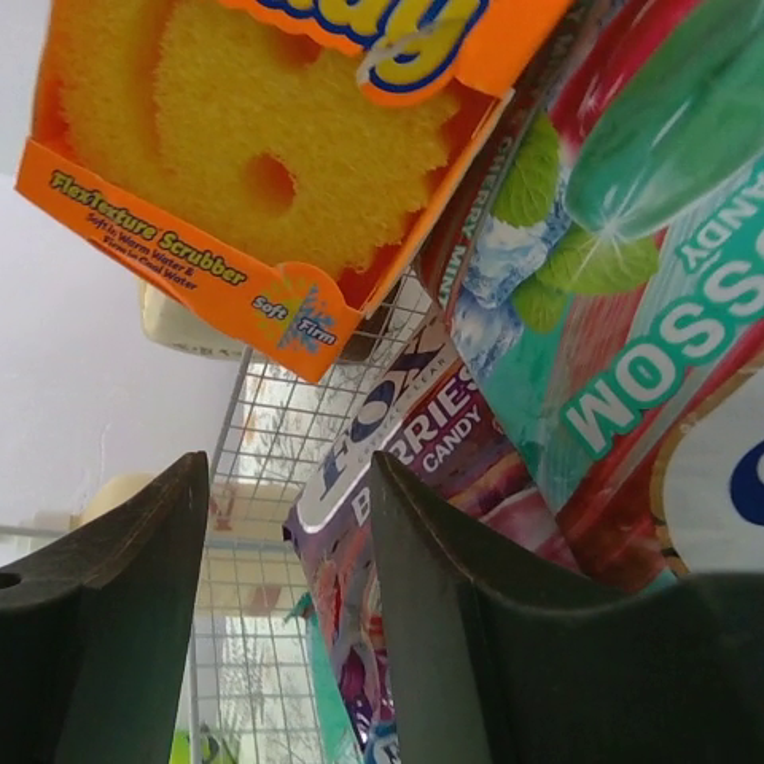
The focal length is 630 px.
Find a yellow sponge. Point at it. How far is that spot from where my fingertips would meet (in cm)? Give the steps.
Where the fingertips would meet: at (287, 469), depth ≈ 14.9 cm
Yellow sponge: at (241, 126), depth ≈ 14.7 cm
Ahead = object depth − fingertip depth = 14.7 − 14.9 = -0.2 cm
Right of the fingertips ≈ -1.1 cm
Down from the fingertips ≈ -8.1 cm
Straight-line distance = √(ahead² + right² + down²) = √((-0.2)² + (-1.1)² + (-8.1)²) = 8.2 cm
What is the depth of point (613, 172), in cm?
11.5
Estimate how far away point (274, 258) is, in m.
0.160
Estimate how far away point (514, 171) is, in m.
0.138
